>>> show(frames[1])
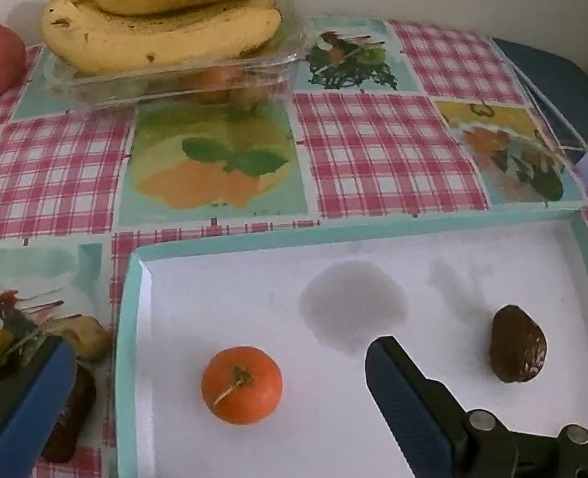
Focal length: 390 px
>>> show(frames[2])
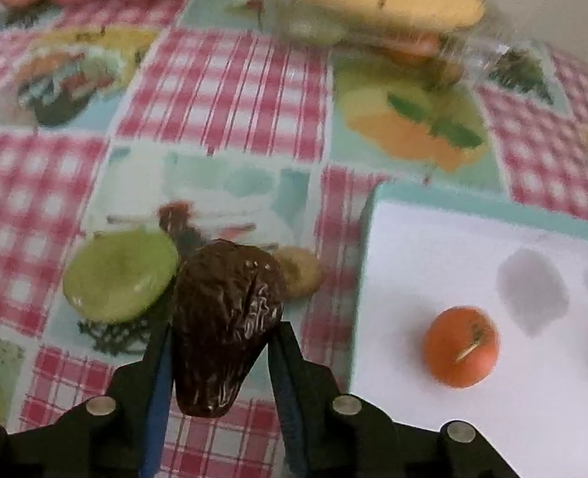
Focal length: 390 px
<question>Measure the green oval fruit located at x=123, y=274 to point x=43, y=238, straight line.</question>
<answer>0.074 metres</answer>
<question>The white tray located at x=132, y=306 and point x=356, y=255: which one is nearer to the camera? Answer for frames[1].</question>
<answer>the white tray located at x=132, y=306</answer>
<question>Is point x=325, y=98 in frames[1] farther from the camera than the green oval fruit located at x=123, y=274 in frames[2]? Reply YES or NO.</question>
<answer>YES</answer>
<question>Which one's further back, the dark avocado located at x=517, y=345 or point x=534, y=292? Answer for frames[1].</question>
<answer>point x=534, y=292</answer>
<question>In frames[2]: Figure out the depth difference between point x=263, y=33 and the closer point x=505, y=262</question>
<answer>0.073 metres</answer>
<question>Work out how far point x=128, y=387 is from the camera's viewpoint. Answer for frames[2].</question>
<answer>0.079 metres</answer>
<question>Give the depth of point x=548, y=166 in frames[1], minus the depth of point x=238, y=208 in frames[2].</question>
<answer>0.077 metres</answer>
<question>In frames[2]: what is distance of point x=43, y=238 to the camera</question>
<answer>0.177 metres</answer>
